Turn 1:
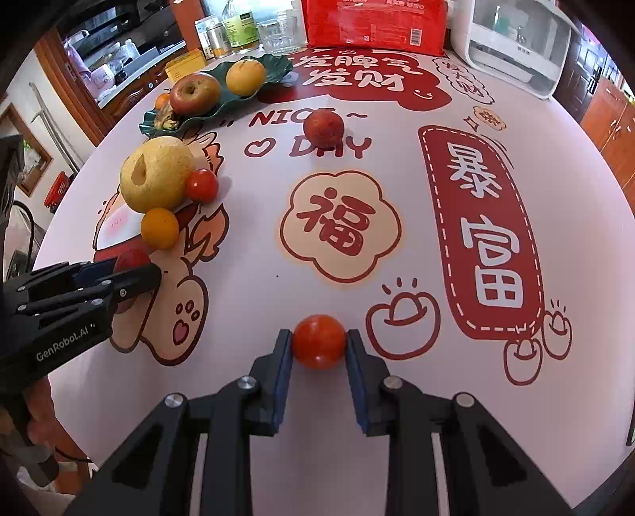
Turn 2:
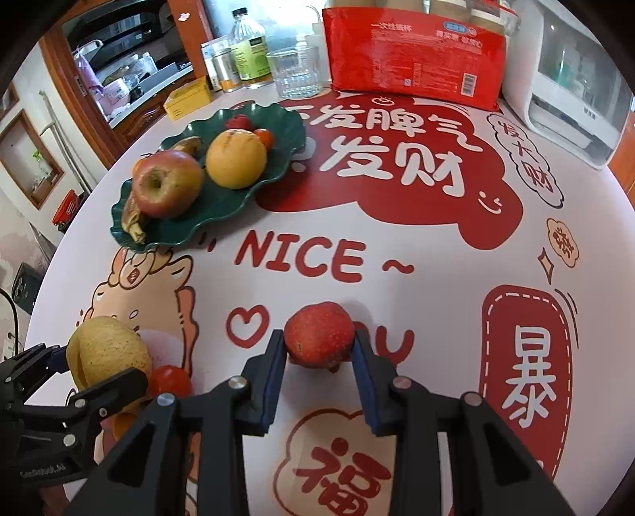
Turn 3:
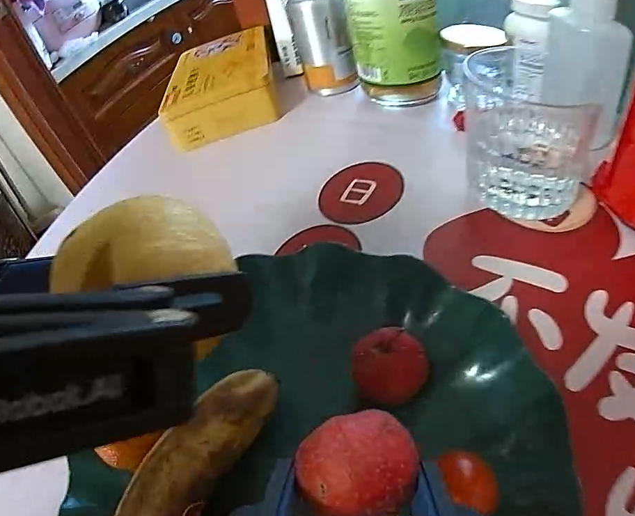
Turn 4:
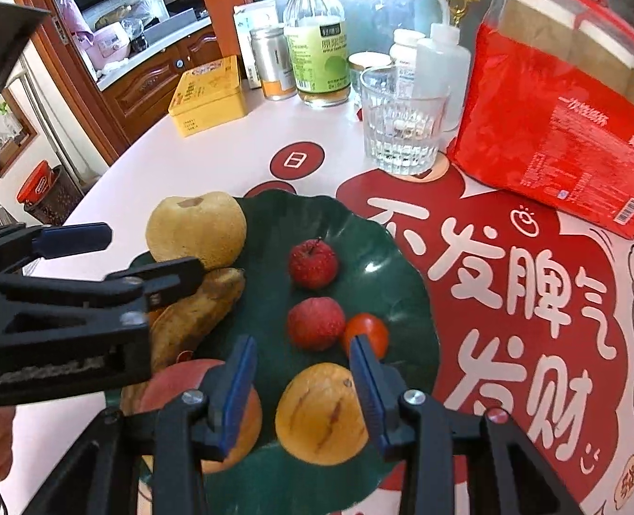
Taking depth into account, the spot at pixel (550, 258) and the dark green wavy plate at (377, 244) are 6.8 inches apart.
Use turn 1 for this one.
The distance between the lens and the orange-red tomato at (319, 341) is 4.3 inches.
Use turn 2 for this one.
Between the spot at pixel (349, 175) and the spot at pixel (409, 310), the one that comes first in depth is the spot at pixel (409, 310).
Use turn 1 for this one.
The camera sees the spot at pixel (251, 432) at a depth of 2.6 inches.
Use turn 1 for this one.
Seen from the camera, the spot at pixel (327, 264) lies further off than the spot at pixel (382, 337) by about 0.8 inches.
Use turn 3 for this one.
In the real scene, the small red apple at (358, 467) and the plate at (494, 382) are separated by 3.7 inches, point to point.
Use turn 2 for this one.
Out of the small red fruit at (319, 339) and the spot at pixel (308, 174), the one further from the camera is the spot at pixel (308, 174).
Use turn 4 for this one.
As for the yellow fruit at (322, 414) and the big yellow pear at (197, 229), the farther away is the big yellow pear.
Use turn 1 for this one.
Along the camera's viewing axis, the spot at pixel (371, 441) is 4.2 inches out.
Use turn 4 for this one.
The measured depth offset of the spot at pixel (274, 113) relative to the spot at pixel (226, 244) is 6.7 inches.
